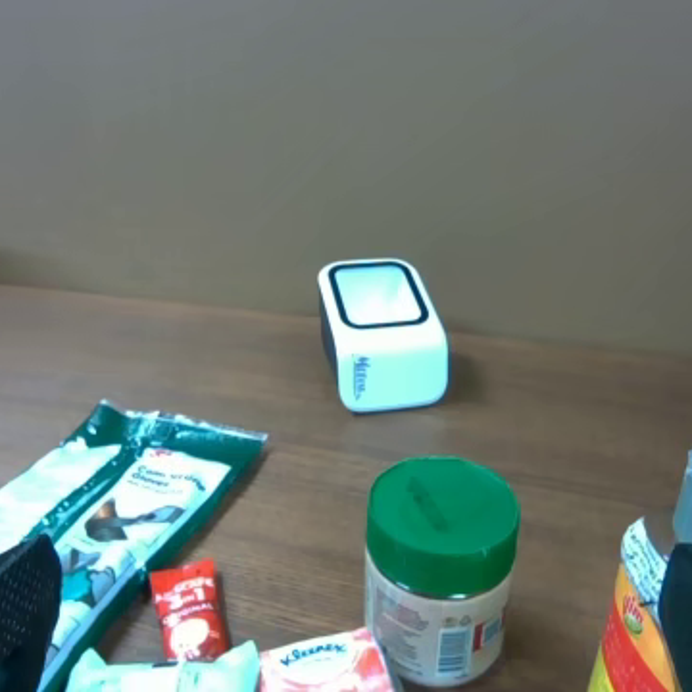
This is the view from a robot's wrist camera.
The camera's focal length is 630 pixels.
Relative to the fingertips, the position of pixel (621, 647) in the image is lower.
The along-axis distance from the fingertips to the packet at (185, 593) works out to 0.161 metres.
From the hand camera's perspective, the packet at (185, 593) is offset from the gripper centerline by 0.174 metres down.
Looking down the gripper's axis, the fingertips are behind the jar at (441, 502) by 0.147 metres.
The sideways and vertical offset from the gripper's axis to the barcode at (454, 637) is 0.039 metres right and 0.149 metres down.
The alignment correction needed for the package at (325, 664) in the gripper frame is 0.015 metres left and 0.157 metres down.
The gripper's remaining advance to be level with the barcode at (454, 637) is 0.115 metres.
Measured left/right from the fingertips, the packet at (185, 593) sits 0.090 metres left.
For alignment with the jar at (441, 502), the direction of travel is right.
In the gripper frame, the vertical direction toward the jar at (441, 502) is down.
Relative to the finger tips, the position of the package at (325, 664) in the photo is lower.
